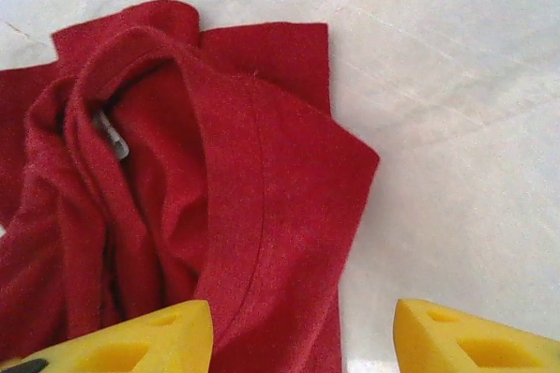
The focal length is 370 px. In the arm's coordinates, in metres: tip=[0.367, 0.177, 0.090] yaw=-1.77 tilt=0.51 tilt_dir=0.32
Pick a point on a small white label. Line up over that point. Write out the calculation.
Small white label: at (113, 137)
Going straight down, the gripper lands at: (335, 270)
Offset right in the image ≈ -0.088 m
Offset up in the image ≈ 0.052 m
Image right, in the arm's axes = (cos(yaw), sin(yaw)) = (cos(-1.77), sin(-1.77)) = (-0.198, -0.980)
Image up, in the arm's axes = (-sin(yaw), cos(yaw)) = (0.980, -0.198)
Move = offset right × image right + offset up × image up = -0.088 × (-0.198, -0.980) + 0.052 × (0.980, -0.198) = (0.068, 0.076) m
New position = tip + move = (0.367, 0.177) + (0.068, 0.076) = (0.435, 0.253) m
Length of the move = √(0.068² + 0.076²) = 0.102 m
Already lined up (within 0.02 m)? 0.102 ≥ 0.02, so no
